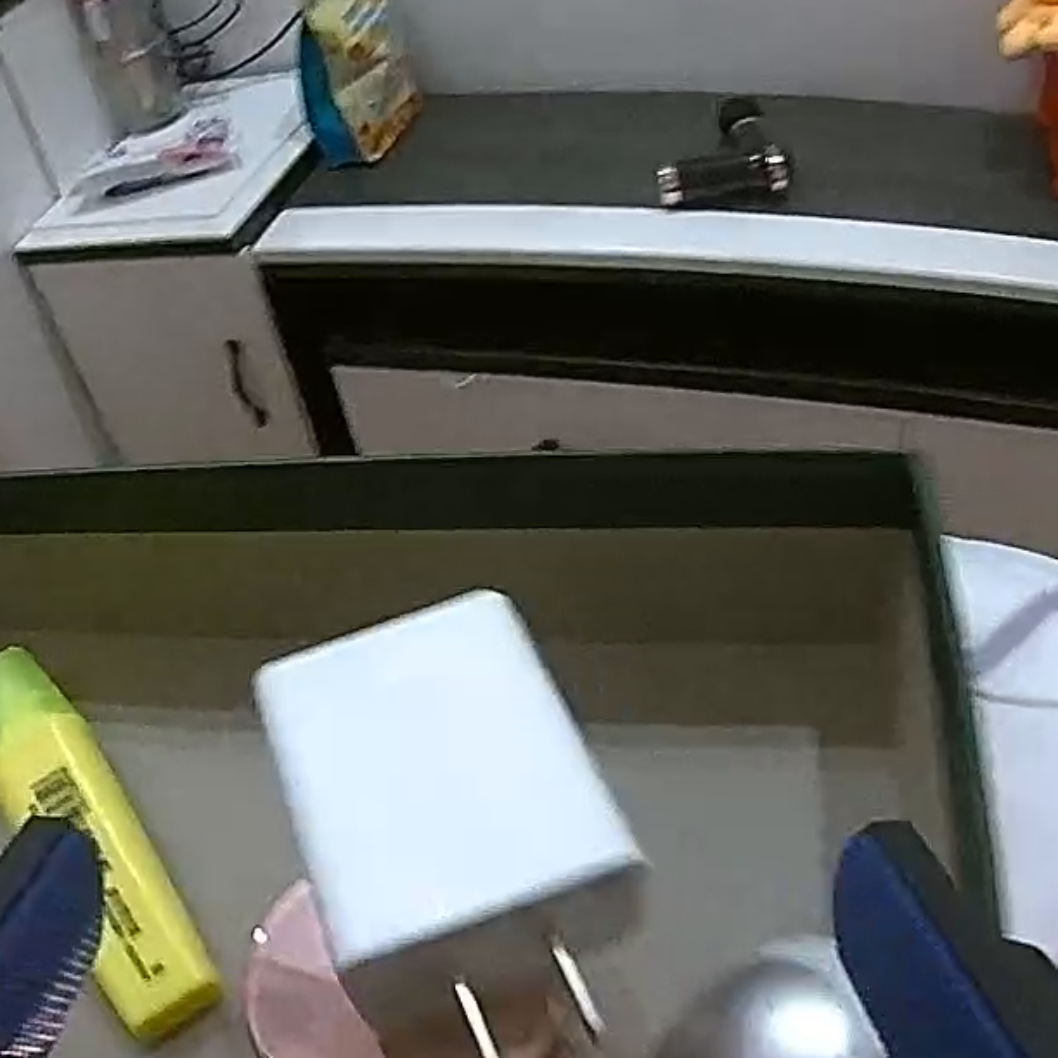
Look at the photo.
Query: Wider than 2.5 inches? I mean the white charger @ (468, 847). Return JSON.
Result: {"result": false}
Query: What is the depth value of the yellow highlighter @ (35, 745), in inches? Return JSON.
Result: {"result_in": 8.5}
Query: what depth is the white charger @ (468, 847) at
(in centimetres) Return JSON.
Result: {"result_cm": 12.2}
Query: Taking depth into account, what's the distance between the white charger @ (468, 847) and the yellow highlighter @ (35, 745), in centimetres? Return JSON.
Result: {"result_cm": 13.3}
